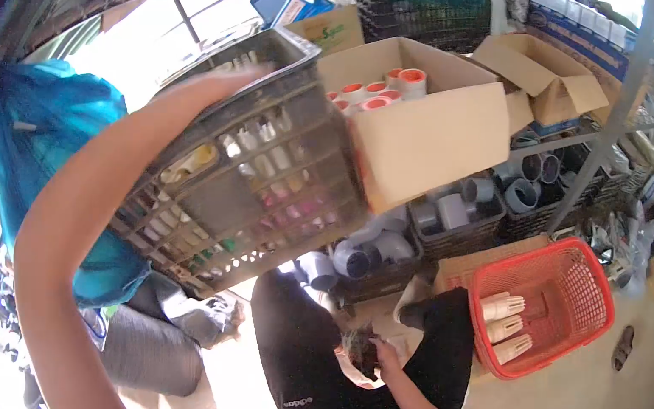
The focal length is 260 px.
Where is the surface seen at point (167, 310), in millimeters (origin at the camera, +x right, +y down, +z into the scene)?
(-888, 553, 1157)

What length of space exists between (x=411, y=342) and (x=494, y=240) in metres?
0.547

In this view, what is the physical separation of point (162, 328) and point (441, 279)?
4.453 ft

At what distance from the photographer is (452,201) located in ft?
2.847

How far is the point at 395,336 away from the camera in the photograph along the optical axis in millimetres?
1000

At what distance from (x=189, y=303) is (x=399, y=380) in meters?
1.172

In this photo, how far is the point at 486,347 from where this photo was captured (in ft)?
1.493

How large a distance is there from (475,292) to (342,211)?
426 millimetres

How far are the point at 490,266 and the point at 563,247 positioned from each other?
26.9cm

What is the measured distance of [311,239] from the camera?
0.419 meters

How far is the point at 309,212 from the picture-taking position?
14.86 inches

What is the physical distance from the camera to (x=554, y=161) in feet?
2.539

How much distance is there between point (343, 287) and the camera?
0.910 m

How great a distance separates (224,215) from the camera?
12.94 inches

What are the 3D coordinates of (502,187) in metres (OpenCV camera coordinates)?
(0.655, -0.074, 0.828)

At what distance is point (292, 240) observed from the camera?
40.6cm

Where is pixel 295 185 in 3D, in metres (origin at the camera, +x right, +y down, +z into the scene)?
(-0.041, -0.025, 0.334)

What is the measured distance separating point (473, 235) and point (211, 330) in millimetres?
1326
